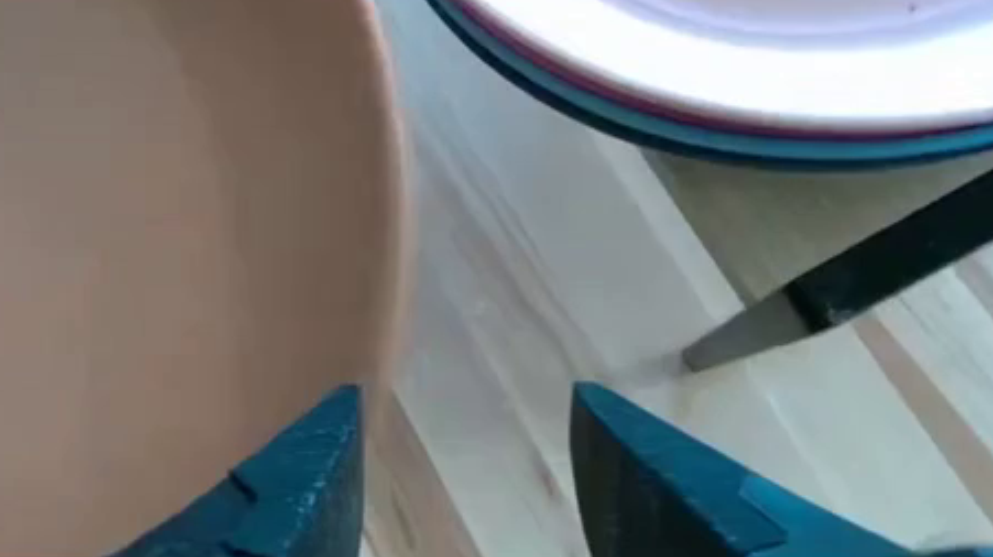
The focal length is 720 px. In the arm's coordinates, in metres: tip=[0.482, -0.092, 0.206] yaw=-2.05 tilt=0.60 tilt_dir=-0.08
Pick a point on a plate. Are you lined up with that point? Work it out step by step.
Plate: pixel (175, 148)
Where the gripper would land if it went straight down: (555, 423)
Gap right in the image: about -0.070 m
Gap up in the image: about 0.059 m
Image right, in the arm's axes = (cos(yaw), sin(yaw)) = (cos(-2.05), sin(-2.05)) = (-0.461, -0.887)
Image up, in the arm's axes = (-sin(yaw), cos(yaw)) = (0.887, -0.461)
Move = gap right * image right + gap up * image up = -0.070 * (-0.461, -0.887) + 0.059 * (0.887, -0.461) = (0.085, 0.035) m
New position = tip + move = (0.482, -0.092) + (0.085, 0.035) = (0.567, -0.057) m
Length of the move = sqrt(0.085^2 + 0.035^2) = 0.092 m
Lined up (within 0.02 m)? 0.092 >= 0.02, so no
